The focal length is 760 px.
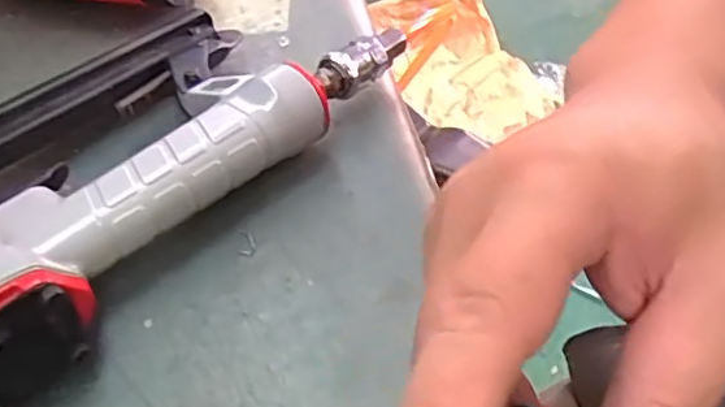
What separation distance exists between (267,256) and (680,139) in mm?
172

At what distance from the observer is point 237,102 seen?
1.066ft

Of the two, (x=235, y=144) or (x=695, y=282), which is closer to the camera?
(x=695, y=282)

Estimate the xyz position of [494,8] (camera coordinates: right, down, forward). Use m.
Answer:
(0.319, -0.472, 1.840)

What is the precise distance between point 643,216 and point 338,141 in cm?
20.2

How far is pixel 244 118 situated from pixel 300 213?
48mm

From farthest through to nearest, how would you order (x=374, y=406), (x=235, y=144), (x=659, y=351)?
(x=235, y=144) > (x=374, y=406) > (x=659, y=351)

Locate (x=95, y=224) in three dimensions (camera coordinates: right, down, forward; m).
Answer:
(-0.099, 0.008, 0.279)

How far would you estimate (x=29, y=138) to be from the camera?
1.082ft

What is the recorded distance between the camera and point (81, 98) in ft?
1.130

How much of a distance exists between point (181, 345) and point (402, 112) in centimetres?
15.9

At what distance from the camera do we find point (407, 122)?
371mm

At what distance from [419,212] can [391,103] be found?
0.070 m

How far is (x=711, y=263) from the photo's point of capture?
0.624ft

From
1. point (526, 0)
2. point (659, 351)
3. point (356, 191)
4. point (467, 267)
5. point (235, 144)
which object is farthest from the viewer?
point (526, 0)

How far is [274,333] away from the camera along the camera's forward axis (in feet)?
0.952

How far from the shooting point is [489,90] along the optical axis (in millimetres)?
1525

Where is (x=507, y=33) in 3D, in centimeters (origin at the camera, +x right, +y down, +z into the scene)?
(34.3, -40.4, 180.7)

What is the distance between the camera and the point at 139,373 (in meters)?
0.277

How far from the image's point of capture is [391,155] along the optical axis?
366 millimetres

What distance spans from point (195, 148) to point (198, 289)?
0.056m

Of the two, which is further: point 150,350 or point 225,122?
point 225,122

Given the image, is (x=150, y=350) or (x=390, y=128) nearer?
(x=150, y=350)
